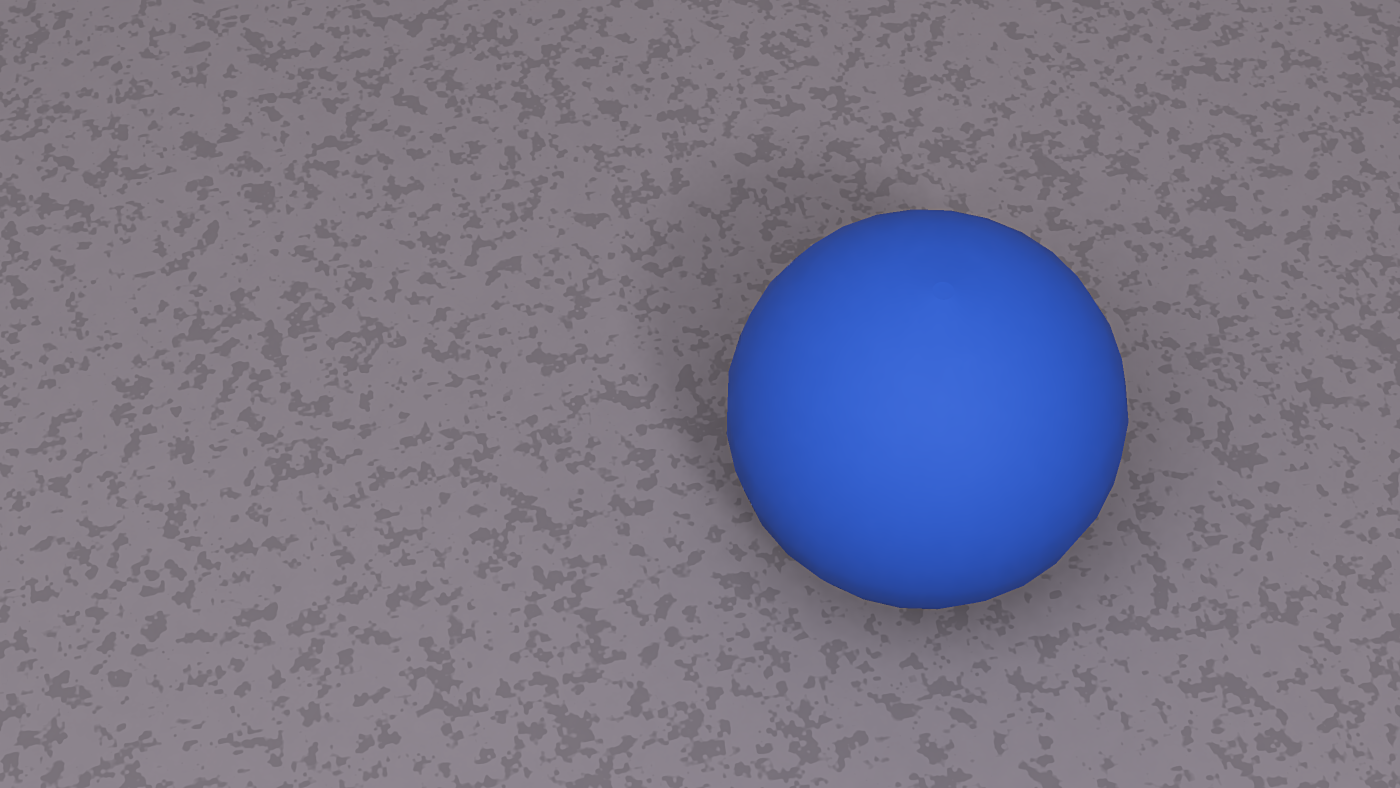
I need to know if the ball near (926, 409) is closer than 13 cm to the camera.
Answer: no
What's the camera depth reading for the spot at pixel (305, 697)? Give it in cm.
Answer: 34.6
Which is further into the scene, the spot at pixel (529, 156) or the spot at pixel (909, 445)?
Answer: spot at pixel (529, 156)
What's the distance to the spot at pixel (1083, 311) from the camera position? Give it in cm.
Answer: 32.6
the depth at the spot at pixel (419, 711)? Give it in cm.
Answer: 34.5
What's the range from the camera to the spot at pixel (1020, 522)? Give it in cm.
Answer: 31.9
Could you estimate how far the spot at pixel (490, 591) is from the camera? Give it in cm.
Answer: 35.6
